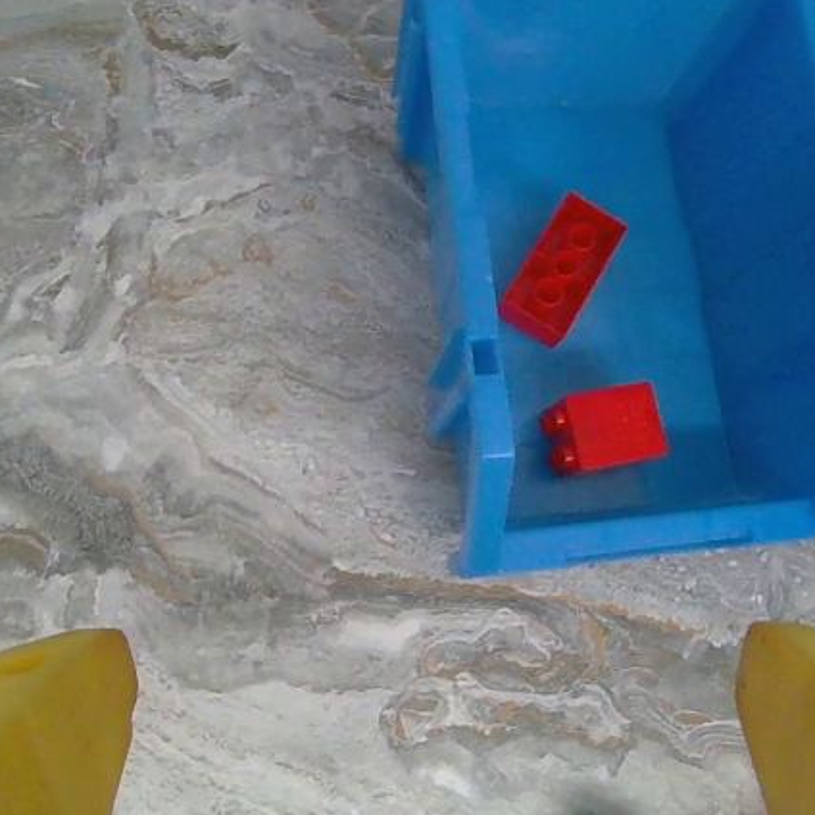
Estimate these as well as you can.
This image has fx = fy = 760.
Would turning the camera right reduce the error in centring the red lego at 560,273?
[a] yes
[b] no
=> [a]
Which side of the image has the blue tray at 762,95 in it, left or right?
[a] right
[b] left
=> [a]
